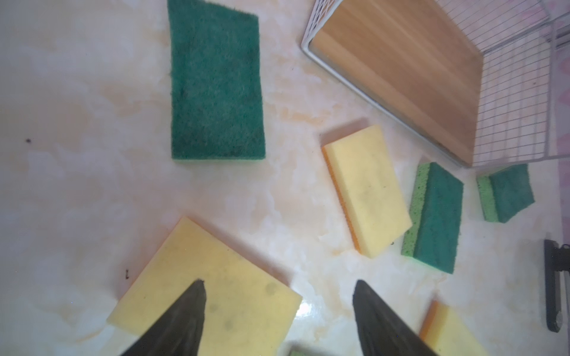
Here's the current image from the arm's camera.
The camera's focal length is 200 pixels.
Operator: Suppose scene points in front of the lens get negative z values. Which object's z is the maximum of the two, the yellow sponge seen at (357,157) or the dark green sponge seen at (505,190)?
Robot: the yellow sponge
Operator: If this photo were rotated 180 degrees, would the dark green sponge seen at (505,190) end up to the right or left of the yellow sponge seen at (357,157)?
Robot: left
Operator: If a tool sweeps the yellow sponge seen at (357,157) rightward in the camera image, does the yellow sponge seen at (357,157) get closer to the dark green sponge seen at (505,190)?
Robot: yes
Operator: Would a depth camera at this viewpoint give the dark green sponge seen at (505,190) a greater depth reading than the yellow sponge seen at (357,157)?
Robot: yes
